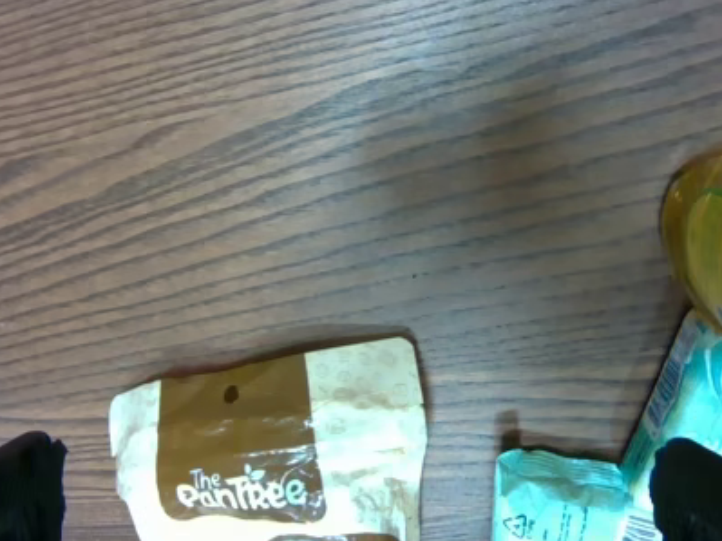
* **the point at [442, 11] vs the point at [332, 505] nearer:** point at [442, 11]
* **depth of the point at [646, 132] (m):** 0.196
* **camera proximity the point at [107, 15] vs the point at [140, 328]:** point at [107, 15]
* **lens-to-point at [693, 303] distance (m):** 0.195
* **the point at [288, 122] camera range (m):** 0.221
* **dist the point at [646, 132] to the point at [332, 505] (m):** 0.181
